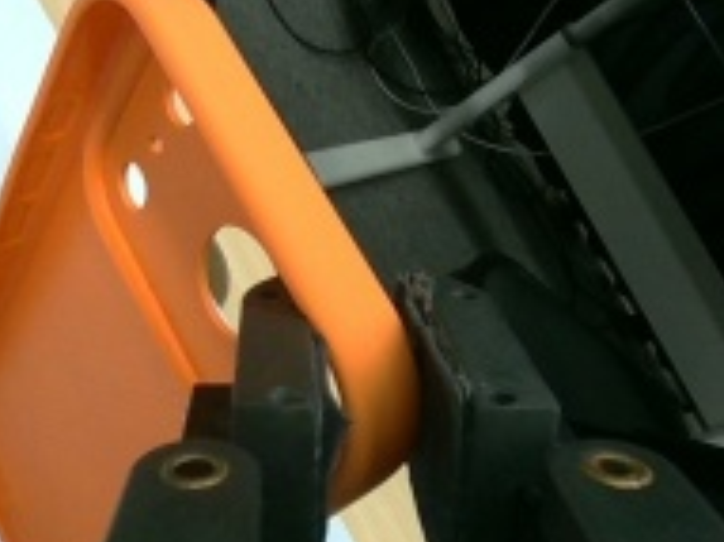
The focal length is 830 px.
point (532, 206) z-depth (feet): 6.4
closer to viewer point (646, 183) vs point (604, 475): point (604, 475)
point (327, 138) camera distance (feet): 5.0
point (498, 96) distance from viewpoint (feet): 5.1
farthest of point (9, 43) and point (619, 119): point (619, 119)
